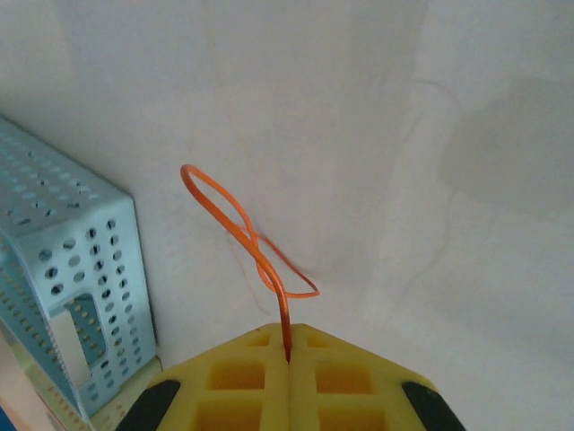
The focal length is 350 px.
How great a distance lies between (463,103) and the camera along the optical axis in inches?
4.35

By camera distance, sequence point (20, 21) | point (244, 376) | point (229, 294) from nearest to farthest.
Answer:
point (244, 376), point (229, 294), point (20, 21)

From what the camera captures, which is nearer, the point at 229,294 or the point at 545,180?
the point at 545,180

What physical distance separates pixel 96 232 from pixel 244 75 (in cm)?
16.3

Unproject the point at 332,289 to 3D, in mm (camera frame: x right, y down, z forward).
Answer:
(24, 37, 179)

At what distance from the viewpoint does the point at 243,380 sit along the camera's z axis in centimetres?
7.4

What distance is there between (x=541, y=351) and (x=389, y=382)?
9.9cm

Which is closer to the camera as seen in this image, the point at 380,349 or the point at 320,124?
the point at 320,124

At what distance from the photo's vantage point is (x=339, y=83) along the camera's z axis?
0.133 metres

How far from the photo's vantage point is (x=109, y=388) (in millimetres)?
317

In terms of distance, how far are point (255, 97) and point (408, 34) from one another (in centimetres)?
7.1

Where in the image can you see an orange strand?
(240, 232)

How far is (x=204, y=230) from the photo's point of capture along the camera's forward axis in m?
0.228

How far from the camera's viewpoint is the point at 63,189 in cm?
25.6

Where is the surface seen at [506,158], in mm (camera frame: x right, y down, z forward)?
(69, -18, 109)

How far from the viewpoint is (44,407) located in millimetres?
642

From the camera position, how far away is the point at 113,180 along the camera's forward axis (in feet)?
0.906
